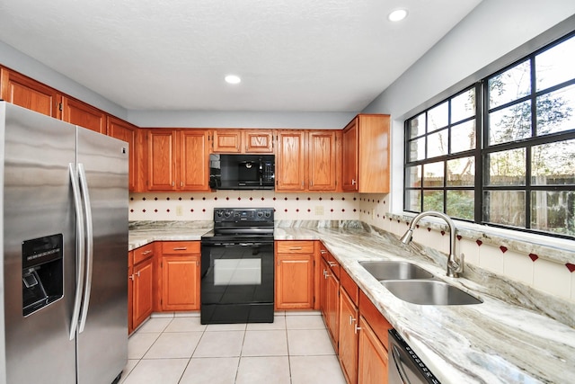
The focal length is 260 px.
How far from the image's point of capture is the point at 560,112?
114cm

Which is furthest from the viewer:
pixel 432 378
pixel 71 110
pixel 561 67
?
pixel 71 110

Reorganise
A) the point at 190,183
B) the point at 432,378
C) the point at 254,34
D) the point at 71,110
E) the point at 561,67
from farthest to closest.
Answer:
the point at 190,183
the point at 71,110
the point at 254,34
the point at 561,67
the point at 432,378

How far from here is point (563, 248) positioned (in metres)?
1.00

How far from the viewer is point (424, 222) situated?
189 centimetres

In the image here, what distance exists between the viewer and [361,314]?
1.47 m

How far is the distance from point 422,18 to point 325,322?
2.58 metres

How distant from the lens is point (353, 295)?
1.62 m

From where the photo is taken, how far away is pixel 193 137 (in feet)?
10.1

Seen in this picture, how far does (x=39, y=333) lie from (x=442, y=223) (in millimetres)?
2303

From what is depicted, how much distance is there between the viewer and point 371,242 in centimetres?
250

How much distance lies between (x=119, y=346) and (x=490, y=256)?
2.34 metres

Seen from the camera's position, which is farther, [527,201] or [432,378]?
[527,201]

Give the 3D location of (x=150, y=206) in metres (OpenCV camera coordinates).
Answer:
(-1.77, 0.19, 3.34)

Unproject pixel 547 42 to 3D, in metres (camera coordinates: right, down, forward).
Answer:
(1.16, -0.67, 1.15)

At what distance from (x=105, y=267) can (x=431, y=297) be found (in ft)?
6.41

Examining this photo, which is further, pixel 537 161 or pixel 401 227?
pixel 401 227

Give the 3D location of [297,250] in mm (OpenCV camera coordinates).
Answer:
(112, 631, 2785)

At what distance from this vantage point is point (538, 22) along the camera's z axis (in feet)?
3.61

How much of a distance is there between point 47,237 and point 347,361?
186 cm

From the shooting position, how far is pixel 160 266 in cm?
270

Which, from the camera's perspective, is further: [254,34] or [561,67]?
[254,34]

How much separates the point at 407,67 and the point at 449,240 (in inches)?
55.5
